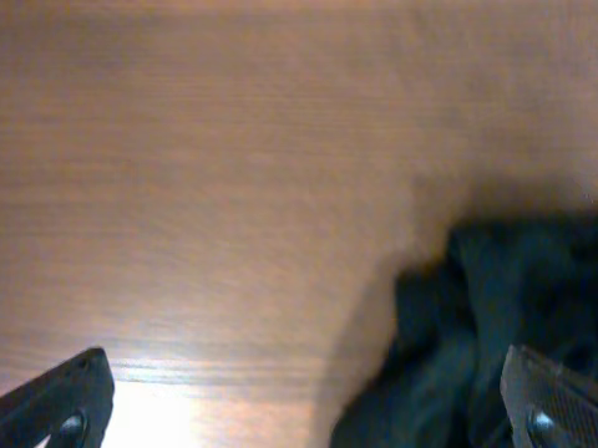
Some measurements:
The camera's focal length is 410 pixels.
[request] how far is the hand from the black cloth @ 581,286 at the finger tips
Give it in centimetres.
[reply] 24.8
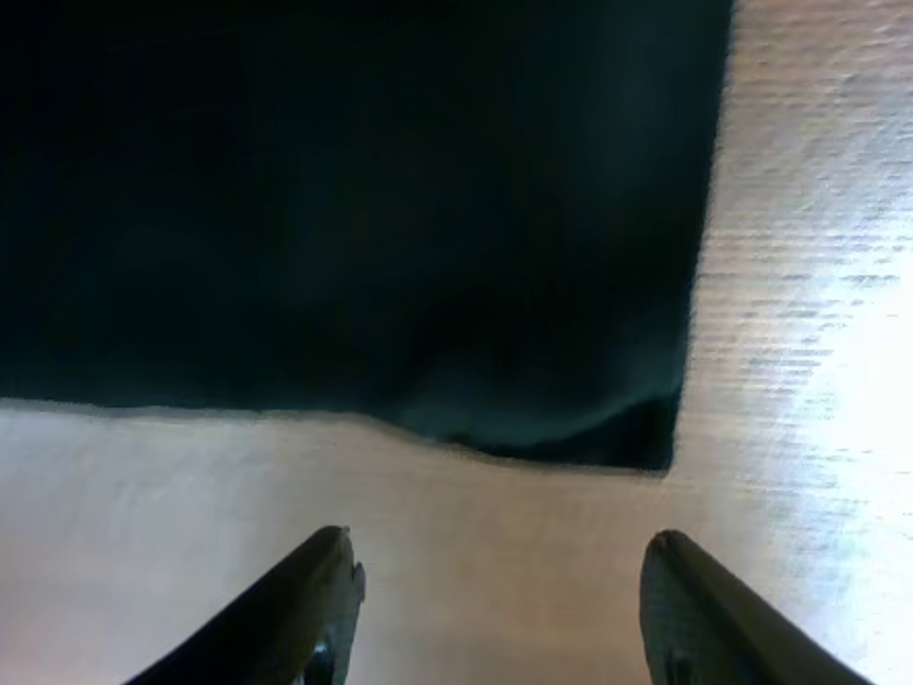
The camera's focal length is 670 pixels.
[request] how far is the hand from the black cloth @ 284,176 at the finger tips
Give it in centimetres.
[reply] 7.1
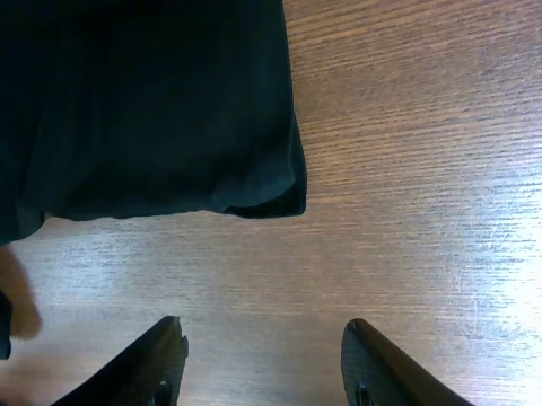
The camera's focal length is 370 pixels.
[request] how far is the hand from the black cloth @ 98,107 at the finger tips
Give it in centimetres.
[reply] 16.2
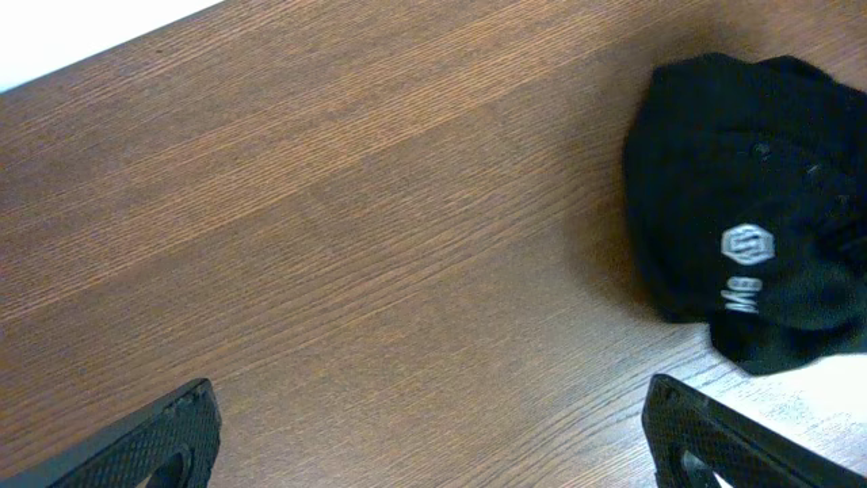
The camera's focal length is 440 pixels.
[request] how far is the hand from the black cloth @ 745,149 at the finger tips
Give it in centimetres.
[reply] 28.6
